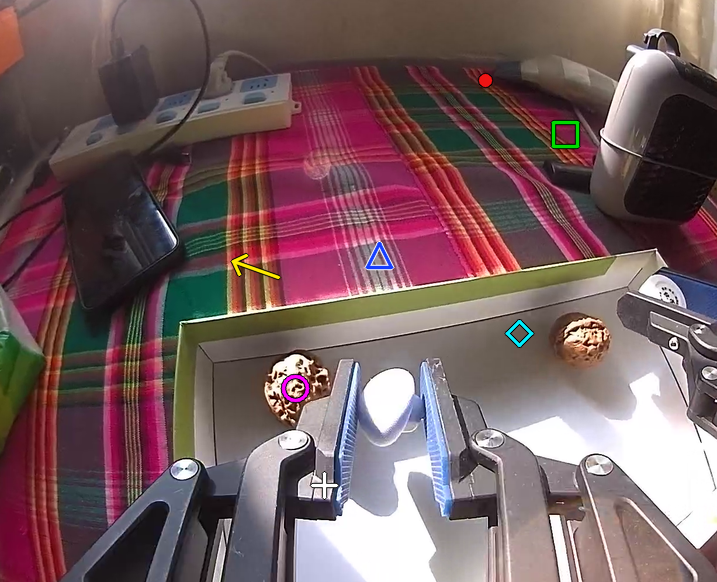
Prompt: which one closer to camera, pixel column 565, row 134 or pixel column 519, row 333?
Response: pixel column 519, row 333

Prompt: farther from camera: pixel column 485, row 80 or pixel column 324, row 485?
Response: pixel column 485, row 80

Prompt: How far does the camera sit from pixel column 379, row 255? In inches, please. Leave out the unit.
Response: 7.6

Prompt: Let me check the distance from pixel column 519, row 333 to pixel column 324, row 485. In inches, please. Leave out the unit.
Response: 5.1

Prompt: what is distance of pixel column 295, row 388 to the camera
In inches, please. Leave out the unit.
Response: 4.8

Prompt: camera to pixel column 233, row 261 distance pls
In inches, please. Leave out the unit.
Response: 7.5

